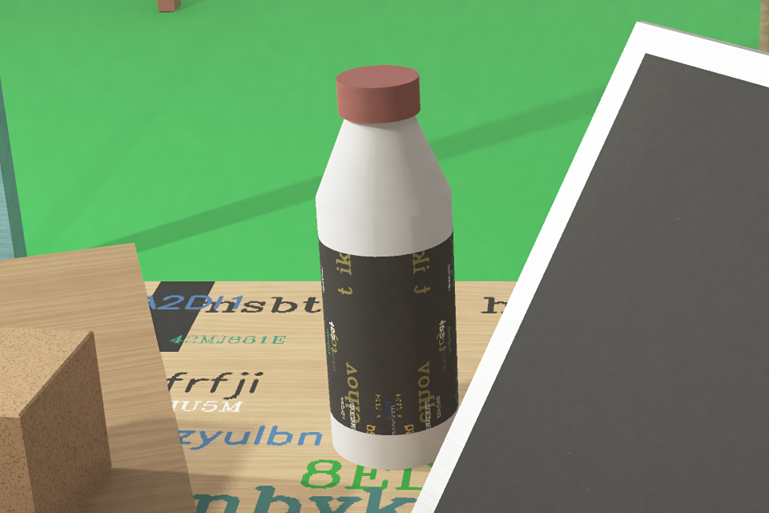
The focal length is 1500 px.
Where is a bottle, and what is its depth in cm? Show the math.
Location: (387, 276)
Edge pixels: (377, 65), (395, 469)
Size in pixels = √((395 - 377)² + (469 - 65)²) = 404 px
Physical size ≈ 15.3 cm
Distance from the camera = focal length · physical size / size in pixels = 1500 · 15.3 / 404 = 56.8 cm
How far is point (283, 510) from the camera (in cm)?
55.0
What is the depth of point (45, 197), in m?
2.689
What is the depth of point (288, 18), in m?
3.869
